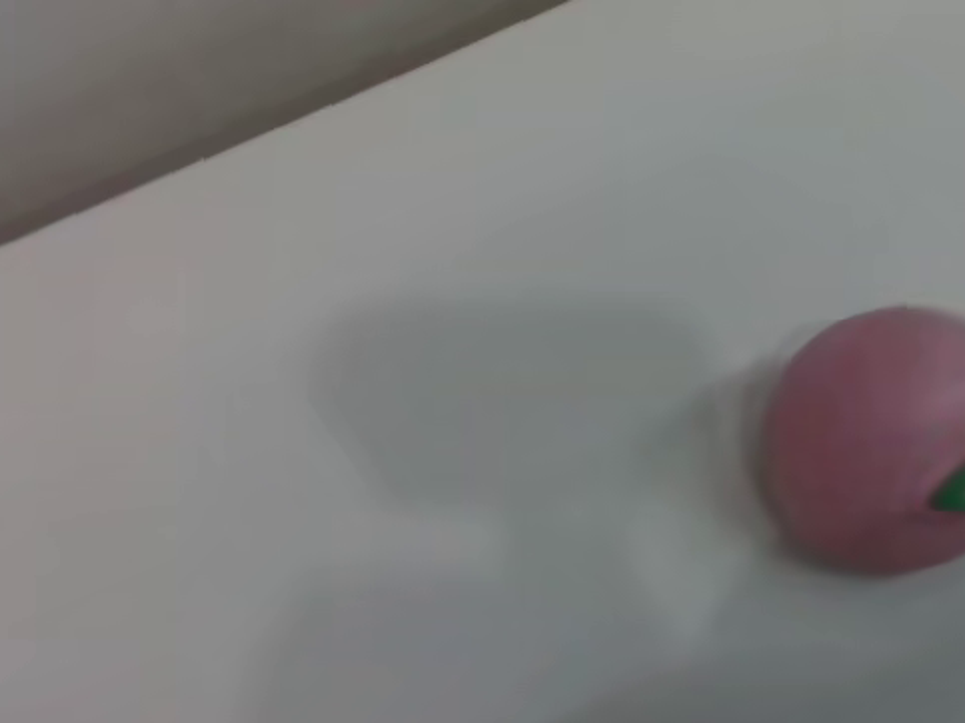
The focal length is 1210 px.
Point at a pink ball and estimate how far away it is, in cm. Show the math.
Location: (898, 438)
Opposite edges: (866, 314), (922, 568)
Apparent size = √((922 - 866)² + (568 - 314)²) = 260 px
Physical size ≈ 6.2 cm
Distance from the camera = focal length × physical size / apparent size = 1210 × 6.2 / 260 = 28.9 cm
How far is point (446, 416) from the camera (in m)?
0.32
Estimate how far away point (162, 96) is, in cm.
35.2
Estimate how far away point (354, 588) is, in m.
0.31
